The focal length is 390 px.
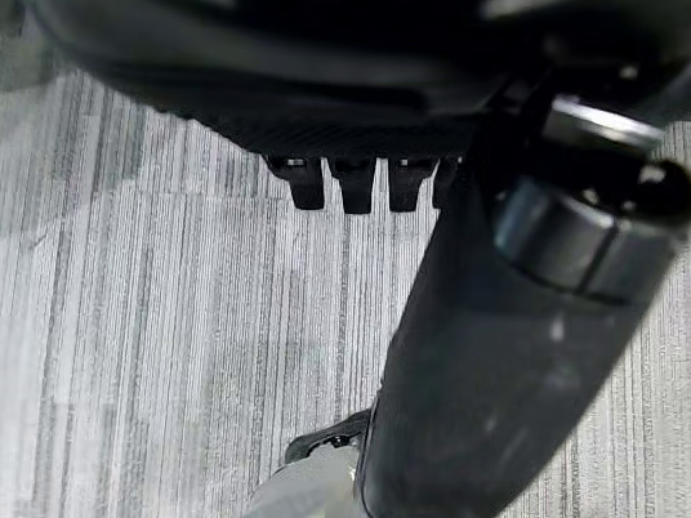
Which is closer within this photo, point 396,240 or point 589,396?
point 589,396

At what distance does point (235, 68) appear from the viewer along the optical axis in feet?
0.170

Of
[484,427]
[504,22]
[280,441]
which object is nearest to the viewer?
[504,22]

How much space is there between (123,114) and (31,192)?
0.178 metres

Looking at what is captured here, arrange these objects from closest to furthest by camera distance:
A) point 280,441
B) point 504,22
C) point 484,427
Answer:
1. point 504,22
2. point 484,427
3. point 280,441

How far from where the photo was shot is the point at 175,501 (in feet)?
1.851

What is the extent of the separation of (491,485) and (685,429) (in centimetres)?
69.7

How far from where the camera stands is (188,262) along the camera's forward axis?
0.609 metres

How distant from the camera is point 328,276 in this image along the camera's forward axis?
593mm

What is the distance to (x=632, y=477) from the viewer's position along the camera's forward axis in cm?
52.5

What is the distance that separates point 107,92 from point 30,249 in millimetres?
263

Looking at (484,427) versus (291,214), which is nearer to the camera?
(484,427)

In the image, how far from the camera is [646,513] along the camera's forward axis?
0.518 metres

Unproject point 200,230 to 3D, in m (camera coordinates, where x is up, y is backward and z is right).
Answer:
(0.043, -0.615, -0.215)

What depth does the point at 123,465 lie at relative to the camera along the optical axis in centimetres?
57.7

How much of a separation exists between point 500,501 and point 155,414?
2.015ft

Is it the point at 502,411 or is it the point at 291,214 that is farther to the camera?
the point at 291,214

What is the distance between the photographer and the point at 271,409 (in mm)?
572

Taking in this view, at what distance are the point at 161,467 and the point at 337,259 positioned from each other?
1.256ft

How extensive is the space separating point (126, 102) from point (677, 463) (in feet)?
3.272

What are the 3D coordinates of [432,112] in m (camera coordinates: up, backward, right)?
(0.021, -0.055, 0.013)

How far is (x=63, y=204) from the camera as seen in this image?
631 mm

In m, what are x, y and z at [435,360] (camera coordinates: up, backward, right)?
(-0.017, -0.065, 0.016)
